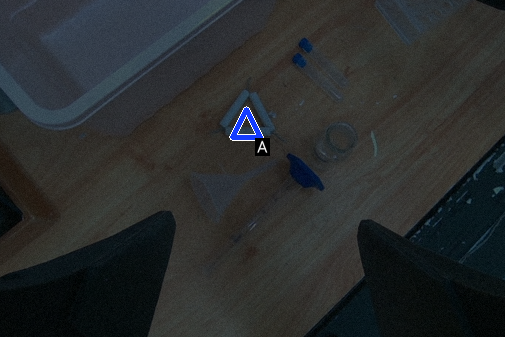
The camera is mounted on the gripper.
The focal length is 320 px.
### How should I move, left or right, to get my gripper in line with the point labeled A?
Left, no doubt.

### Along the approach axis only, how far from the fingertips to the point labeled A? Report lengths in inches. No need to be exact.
9 inches ahead.

